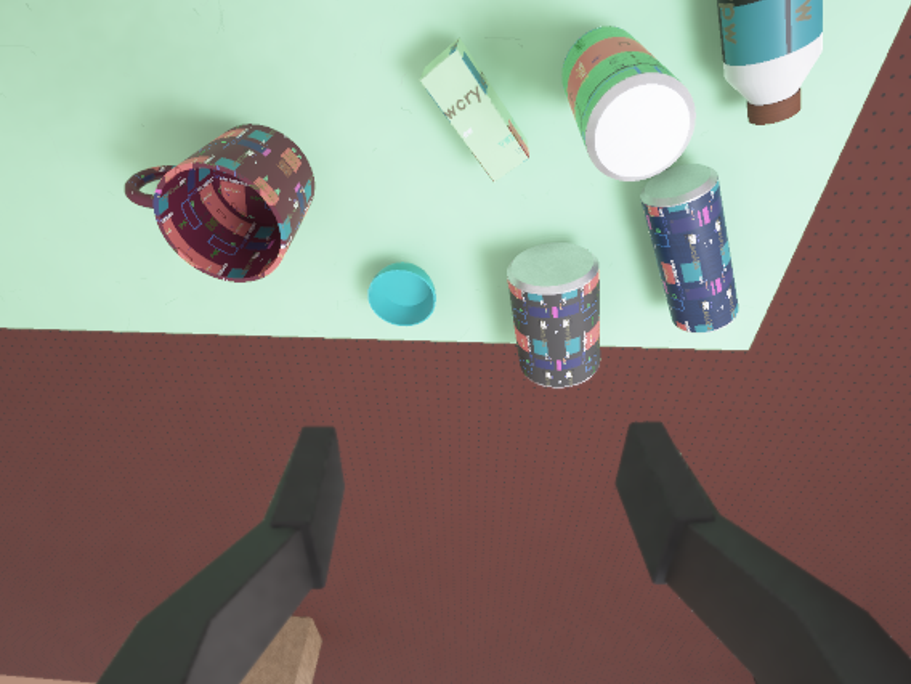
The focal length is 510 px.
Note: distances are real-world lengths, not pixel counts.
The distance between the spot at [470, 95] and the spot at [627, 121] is 12.7 centimetres.
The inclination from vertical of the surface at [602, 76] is 0°.
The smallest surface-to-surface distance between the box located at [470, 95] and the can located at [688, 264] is 9.3 centimetres.
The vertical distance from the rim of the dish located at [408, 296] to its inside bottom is 2.3 centimetres.
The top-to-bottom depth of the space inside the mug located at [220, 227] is 8.1 centimetres.
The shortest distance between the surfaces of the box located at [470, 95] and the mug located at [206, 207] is 11.7 centimetres.
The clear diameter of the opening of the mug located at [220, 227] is 8.5 centimetres.
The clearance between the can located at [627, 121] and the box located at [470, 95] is 4.0 centimetres.
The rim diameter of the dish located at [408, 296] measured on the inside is 5.9 centimetres.
